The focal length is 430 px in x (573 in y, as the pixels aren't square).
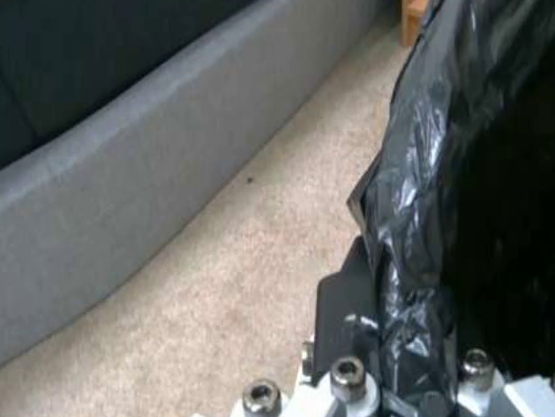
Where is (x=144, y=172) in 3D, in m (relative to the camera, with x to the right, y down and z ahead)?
(-0.181, -0.035, 0.618)

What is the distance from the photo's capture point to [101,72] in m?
0.563

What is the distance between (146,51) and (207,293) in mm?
255

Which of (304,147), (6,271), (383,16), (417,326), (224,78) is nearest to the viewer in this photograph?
(417,326)

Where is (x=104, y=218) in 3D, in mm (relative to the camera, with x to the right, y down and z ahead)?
(-229, 12, 602)

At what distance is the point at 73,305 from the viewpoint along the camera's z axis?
24.78 inches

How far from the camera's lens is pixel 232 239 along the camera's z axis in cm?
68.0

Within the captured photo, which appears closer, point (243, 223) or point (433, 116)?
point (433, 116)

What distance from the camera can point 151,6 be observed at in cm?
57.1

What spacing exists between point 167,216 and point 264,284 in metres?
0.178

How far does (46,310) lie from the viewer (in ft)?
1.993

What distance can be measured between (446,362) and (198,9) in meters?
0.590

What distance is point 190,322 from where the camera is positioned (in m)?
0.599

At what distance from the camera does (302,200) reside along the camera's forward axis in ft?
2.299

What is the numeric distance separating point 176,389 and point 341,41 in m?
0.609

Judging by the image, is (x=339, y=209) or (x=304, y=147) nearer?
(x=339, y=209)

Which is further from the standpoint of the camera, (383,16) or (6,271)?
(383,16)

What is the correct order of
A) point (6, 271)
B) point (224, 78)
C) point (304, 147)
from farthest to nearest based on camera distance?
point (304, 147)
point (224, 78)
point (6, 271)

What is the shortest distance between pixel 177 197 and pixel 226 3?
225 millimetres

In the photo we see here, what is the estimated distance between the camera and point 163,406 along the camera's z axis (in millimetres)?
531

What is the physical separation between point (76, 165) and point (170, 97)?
13.5 centimetres

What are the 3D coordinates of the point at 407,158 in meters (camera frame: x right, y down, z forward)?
(0.035, -0.010, 0.115)

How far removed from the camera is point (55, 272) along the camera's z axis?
0.590 metres
